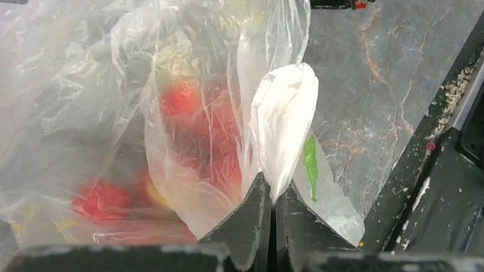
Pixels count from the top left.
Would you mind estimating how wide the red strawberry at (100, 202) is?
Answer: A grasp on the red strawberry at (100, 202) requires a jaw opening of about 3.9 cm.
